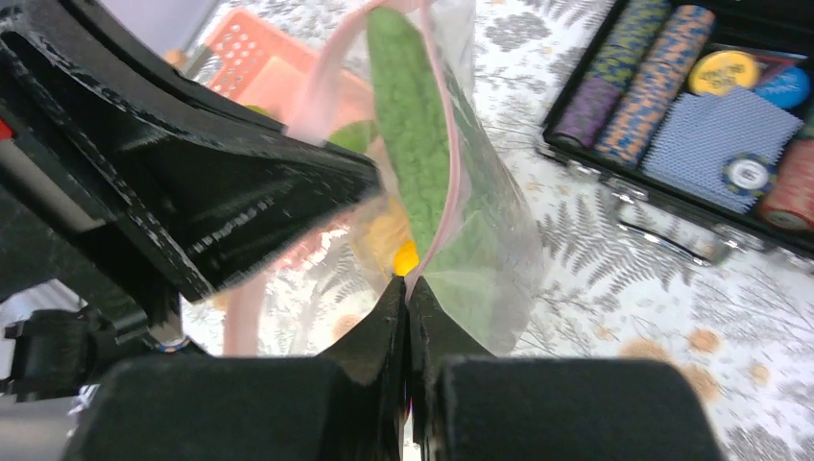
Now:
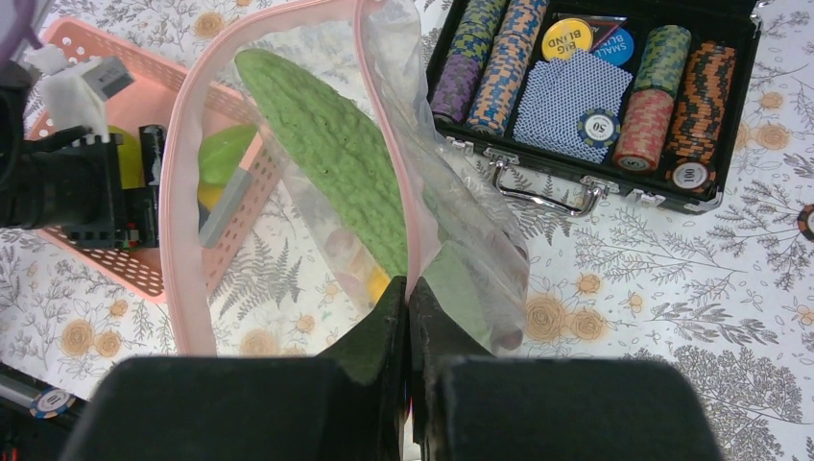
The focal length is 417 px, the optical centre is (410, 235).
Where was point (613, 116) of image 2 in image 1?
[770, 165]
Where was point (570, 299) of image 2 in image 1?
[680, 353]
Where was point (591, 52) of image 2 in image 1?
[754, 90]
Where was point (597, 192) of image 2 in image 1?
[733, 244]
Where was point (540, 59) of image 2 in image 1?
[690, 92]
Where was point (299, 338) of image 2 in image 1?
hidden
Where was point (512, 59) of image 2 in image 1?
[658, 89]
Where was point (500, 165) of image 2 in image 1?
[624, 198]
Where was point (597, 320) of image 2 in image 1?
[708, 382]
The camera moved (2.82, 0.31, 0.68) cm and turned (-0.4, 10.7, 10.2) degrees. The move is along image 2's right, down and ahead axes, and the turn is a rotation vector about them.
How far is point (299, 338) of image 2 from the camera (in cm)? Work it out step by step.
In image 1: hidden, so can't triangulate
Depth by eye ≈ 42.6 cm
